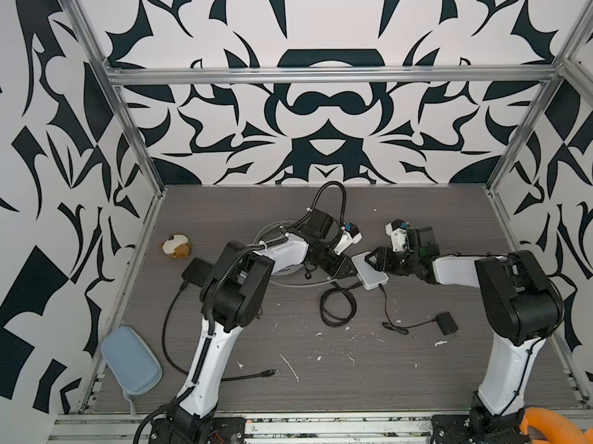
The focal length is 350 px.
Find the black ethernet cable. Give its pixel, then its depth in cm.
(273, 372), 83.4 cm
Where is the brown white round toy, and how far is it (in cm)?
(178, 246), 104.0 cm
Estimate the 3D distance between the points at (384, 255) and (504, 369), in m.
0.394
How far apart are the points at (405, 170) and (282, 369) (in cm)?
78.5
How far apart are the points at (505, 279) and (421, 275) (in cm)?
24.6
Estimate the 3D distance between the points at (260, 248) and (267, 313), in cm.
36.0
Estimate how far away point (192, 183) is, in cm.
127.7
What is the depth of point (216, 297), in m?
0.597
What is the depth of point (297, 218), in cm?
114.9
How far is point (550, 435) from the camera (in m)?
0.723
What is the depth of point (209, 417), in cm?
67.0
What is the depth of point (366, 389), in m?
0.820
